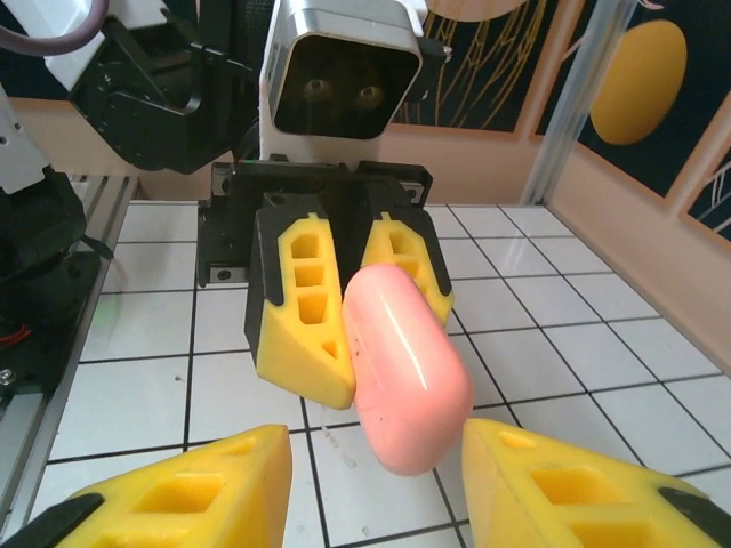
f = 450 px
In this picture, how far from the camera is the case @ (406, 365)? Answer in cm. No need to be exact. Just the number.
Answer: 11
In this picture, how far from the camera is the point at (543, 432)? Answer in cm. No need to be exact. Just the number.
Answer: 43
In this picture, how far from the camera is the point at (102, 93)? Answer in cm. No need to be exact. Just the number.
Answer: 24
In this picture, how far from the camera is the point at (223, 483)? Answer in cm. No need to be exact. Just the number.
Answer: 7
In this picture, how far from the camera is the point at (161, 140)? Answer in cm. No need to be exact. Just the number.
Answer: 24
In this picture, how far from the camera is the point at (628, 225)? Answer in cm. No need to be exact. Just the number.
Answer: 72
